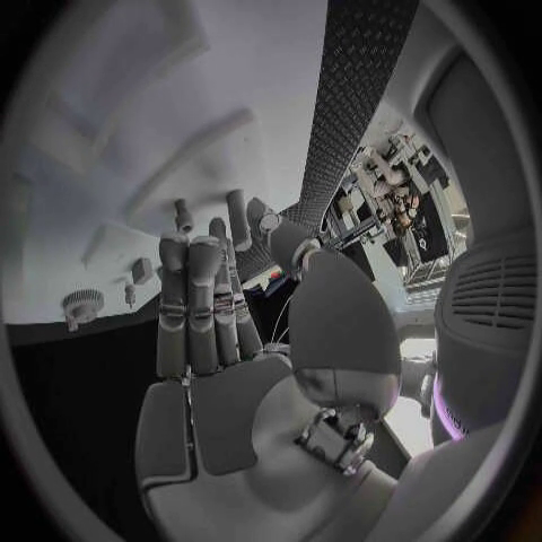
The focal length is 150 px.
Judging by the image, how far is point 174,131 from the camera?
0.201 feet

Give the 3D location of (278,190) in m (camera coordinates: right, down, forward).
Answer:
(0.014, -0.079, 0.176)

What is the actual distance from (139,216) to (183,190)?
0.131 feet

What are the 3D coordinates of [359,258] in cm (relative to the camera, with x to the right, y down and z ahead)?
(80.8, -8.6, 117.9)

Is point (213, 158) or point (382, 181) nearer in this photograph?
point (213, 158)

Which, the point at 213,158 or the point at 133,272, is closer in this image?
the point at 213,158

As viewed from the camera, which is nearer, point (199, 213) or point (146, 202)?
point (146, 202)

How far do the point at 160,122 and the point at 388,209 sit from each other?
3.064 metres

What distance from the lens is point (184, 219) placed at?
97mm

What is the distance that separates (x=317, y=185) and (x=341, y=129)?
0.325 feet

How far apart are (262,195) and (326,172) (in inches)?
4.32

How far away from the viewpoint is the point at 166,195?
9.1 centimetres

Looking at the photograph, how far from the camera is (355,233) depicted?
1.116m

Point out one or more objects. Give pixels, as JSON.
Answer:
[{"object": "gear", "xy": [81, 303]}]

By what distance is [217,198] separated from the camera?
12.7 centimetres

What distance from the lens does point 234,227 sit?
0.395ft

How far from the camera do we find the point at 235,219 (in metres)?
0.121

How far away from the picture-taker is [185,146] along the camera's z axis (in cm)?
7.2
